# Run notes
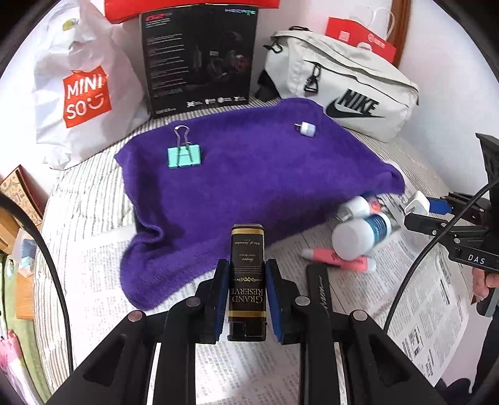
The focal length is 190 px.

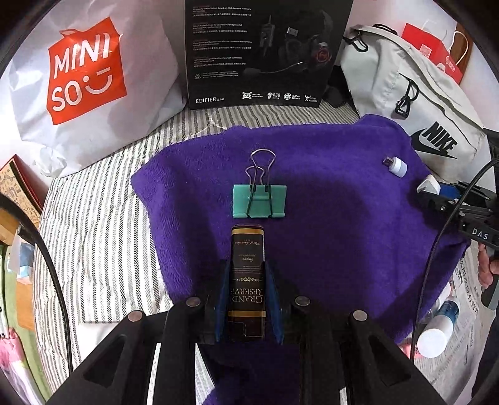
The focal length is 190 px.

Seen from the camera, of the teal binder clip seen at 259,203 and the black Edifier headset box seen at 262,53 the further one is the black Edifier headset box.
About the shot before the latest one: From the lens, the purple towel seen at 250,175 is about 23.3 cm away.
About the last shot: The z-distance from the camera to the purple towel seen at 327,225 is 15.6 cm.
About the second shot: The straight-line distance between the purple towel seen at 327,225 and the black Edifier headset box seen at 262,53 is 21.8 cm.
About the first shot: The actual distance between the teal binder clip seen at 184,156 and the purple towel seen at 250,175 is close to 8.8 cm.
